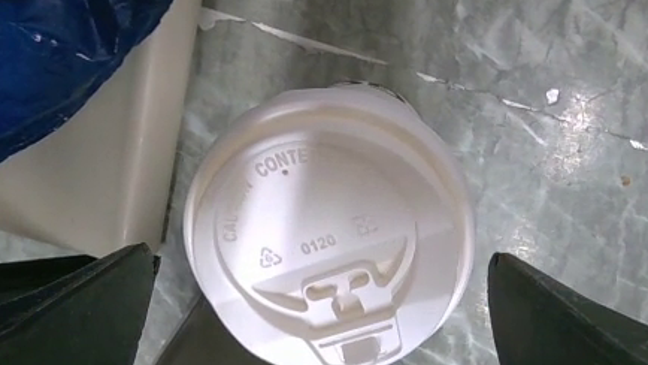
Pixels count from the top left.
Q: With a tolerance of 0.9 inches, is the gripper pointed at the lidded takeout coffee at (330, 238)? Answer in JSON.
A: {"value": true}
